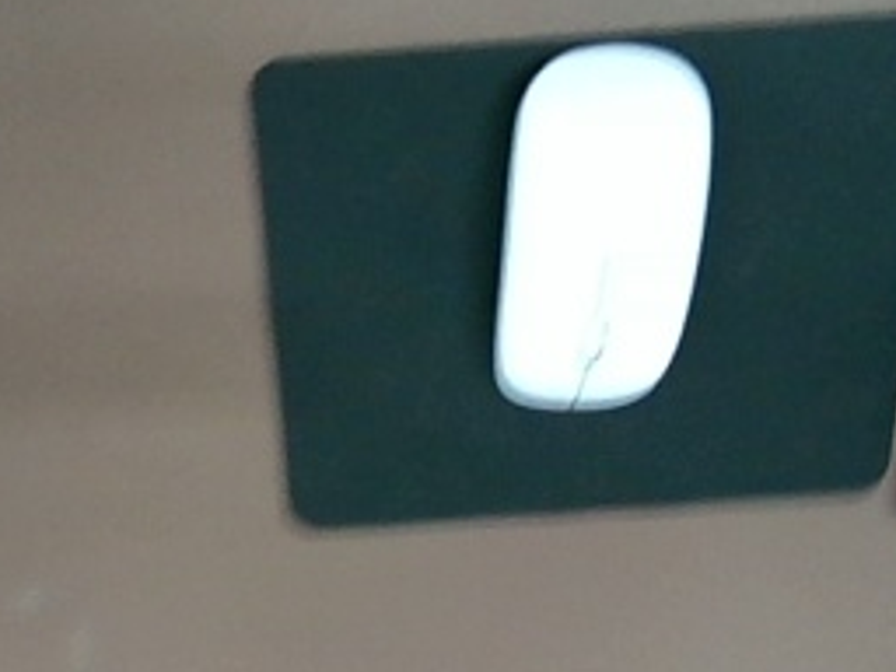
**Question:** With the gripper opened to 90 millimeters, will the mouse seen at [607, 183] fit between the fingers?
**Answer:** Yes

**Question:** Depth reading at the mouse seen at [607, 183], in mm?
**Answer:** Around 403 millimeters

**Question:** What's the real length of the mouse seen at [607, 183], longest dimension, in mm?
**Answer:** Around 115 millimeters

